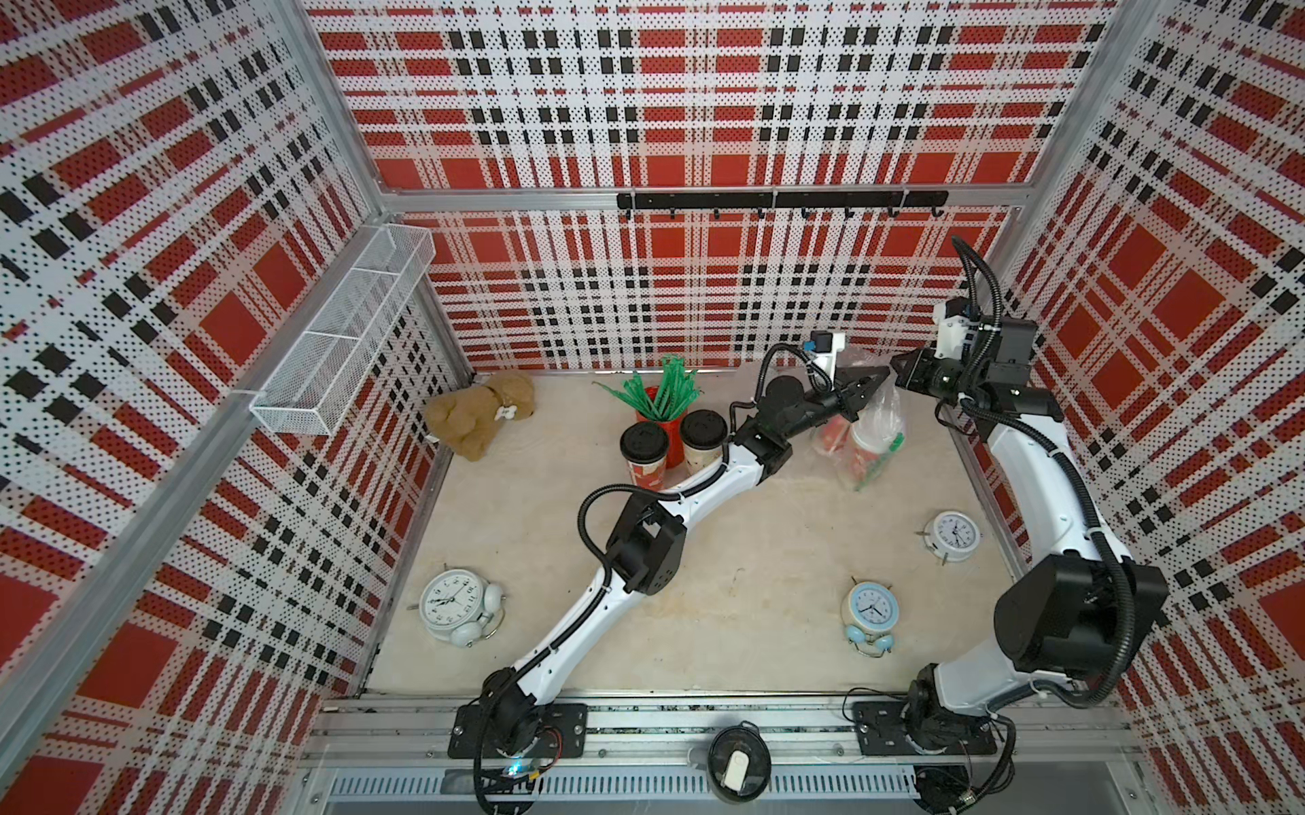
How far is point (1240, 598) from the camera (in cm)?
59.7
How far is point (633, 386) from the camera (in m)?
0.938
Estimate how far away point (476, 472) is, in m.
1.053
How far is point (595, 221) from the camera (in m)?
0.963
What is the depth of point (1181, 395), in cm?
66.4
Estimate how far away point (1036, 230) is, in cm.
93.1
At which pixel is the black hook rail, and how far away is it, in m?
(705, 200), 0.896 m
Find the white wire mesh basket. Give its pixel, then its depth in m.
(319, 379), 0.708 m
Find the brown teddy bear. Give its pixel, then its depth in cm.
(467, 420), 99.3 cm
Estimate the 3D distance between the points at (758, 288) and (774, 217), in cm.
17.1
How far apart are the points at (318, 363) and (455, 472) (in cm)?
38.6
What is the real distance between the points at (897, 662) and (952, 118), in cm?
90.7
